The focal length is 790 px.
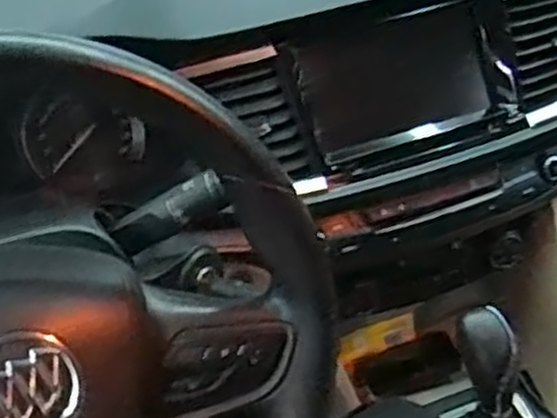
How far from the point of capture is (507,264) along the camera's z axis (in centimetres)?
77.0

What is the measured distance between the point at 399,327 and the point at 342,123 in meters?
0.231

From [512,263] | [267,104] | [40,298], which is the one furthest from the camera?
[512,263]

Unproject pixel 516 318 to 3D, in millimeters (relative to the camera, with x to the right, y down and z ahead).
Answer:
(239, 110, 789)

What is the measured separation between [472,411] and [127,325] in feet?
1.364

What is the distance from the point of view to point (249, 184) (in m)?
0.471

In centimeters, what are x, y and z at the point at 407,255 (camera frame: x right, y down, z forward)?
(12.5, 4.5, 76.4)

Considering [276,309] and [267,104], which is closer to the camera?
[276,309]

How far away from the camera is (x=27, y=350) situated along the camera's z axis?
427mm

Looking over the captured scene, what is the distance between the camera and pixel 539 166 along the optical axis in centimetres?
72.7

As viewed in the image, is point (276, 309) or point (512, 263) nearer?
point (276, 309)

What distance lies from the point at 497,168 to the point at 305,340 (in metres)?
0.323

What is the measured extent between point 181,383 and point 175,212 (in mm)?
125

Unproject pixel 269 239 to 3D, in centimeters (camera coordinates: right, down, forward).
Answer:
(-0.5, 1.8, 47.7)

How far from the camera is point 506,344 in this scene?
68.1 centimetres

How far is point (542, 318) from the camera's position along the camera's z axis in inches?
30.33

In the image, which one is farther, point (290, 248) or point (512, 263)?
point (512, 263)

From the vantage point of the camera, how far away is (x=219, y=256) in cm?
62.6

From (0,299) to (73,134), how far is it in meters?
0.266

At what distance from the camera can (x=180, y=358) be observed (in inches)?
18.97

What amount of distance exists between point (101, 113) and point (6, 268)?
0.277 metres

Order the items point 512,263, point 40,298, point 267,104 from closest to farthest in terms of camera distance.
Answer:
1. point 40,298
2. point 267,104
3. point 512,263

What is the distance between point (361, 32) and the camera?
32.68 inches
